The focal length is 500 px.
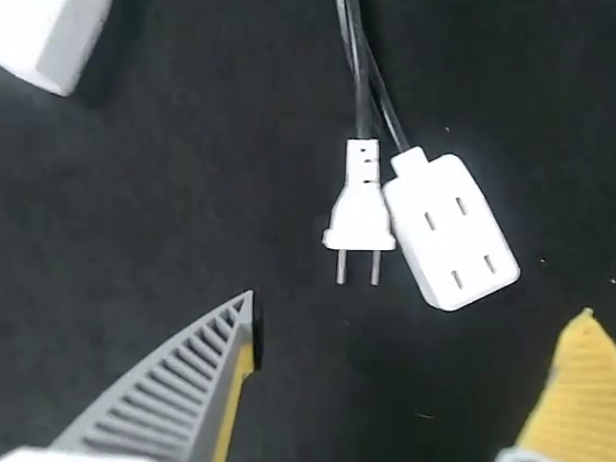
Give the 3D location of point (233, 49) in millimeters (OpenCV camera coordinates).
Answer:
(-28, -69, 189)

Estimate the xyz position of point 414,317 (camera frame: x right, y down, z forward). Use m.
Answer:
(0.040, 0.033, 0.192)

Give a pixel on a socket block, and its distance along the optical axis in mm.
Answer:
[452, 232], 176 mm

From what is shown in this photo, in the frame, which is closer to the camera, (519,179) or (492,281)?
(492,281)

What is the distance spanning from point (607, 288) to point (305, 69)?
143 millimetres

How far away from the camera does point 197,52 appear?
188mm

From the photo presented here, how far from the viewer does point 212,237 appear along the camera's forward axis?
18.6 centimetres

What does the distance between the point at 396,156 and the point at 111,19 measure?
119 mm

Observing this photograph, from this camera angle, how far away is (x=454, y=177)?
176mm

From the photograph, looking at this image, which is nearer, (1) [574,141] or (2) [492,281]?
(2) [492,281]

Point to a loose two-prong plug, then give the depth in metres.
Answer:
[359,216], 0.179 metres

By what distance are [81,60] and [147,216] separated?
0.061 m

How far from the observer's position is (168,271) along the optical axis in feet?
0.607

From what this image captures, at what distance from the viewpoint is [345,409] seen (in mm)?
190

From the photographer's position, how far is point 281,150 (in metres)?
0.189

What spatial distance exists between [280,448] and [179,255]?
82 mm

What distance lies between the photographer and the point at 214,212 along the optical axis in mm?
187

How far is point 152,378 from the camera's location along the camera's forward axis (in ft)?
0.313
